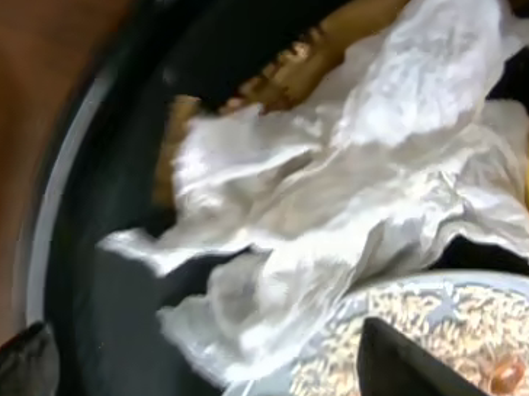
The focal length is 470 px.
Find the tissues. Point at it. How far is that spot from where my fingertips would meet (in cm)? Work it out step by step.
Where the fingertips would meet: at (207, 345), depth ≈ 9.5 cm
Tissues: at (356, 192), depth ≈ 13.4 cm
Forward = object depth - fingertip depth = 13.4 - 9.5 = 3.9 cm
Right of the fingertips ≈ 4.2 cm
Down from the fingertips ≈ -3.0 cm
Distance = sqrt(forward^2 + right^2 + down^2) = sqrt(3.9^2 + 4.2^2 + (-3.0)^2) = 6.5 cm
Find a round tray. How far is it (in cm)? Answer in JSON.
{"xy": [211, 34], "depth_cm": 16.1}
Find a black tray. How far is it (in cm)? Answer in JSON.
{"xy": [95, 350], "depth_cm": 19.3}
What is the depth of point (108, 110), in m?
0.160
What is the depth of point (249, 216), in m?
0.135
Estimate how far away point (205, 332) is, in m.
0.181
